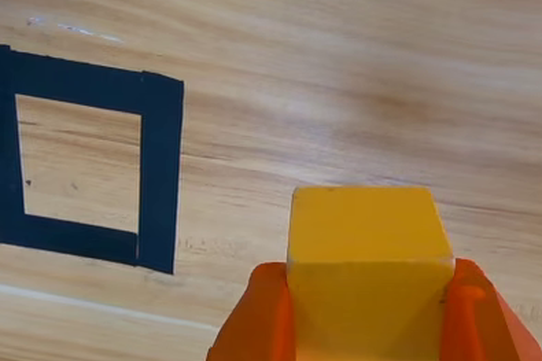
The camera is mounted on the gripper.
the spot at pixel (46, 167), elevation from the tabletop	0.000 m
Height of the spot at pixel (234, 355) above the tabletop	0.165 m
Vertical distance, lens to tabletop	0.251 m
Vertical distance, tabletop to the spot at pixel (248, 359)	0.166 m
